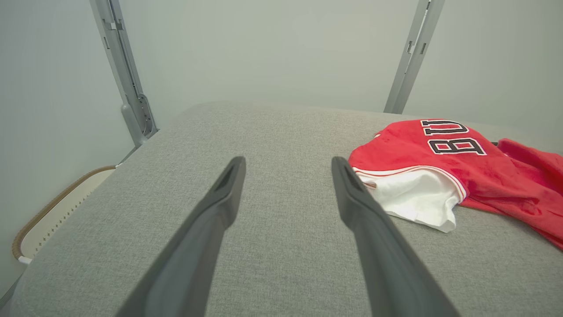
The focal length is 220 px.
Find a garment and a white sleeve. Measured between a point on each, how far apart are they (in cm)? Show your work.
Garment: pixel (429, 166), depth: about 26.6 cm
White sleeve: pixel (415, 193), depth: about 26.4 cm
Offset across the image: about 3.8 cm
Depth offset = 26.6 - 26.4 = 0.2 cm
Distance = sqrt(offset across the image^2 + depth offset^2) = sqrt(3.8^2 + 0.2^2) = 3.8 cm
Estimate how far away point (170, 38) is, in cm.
74.0
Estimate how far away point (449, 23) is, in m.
0.65
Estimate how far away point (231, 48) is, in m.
0.74
